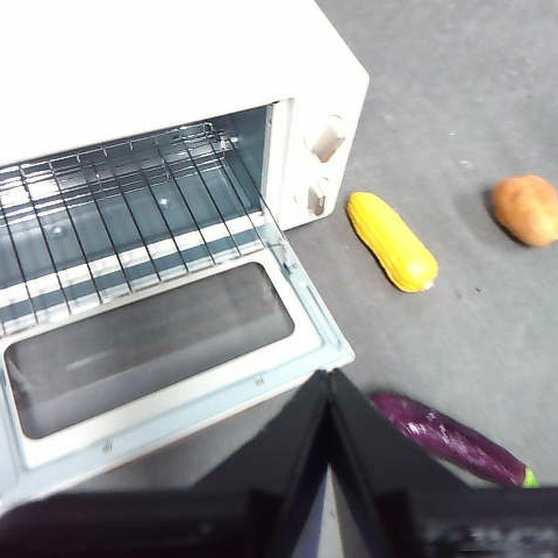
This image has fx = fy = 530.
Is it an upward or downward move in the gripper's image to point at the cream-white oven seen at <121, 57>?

up

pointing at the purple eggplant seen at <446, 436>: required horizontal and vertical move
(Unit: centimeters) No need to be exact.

right by 10, down by 21

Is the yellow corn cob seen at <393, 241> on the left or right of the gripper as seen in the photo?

right

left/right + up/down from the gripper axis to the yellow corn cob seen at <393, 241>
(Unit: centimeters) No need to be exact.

right by 7, down by 8

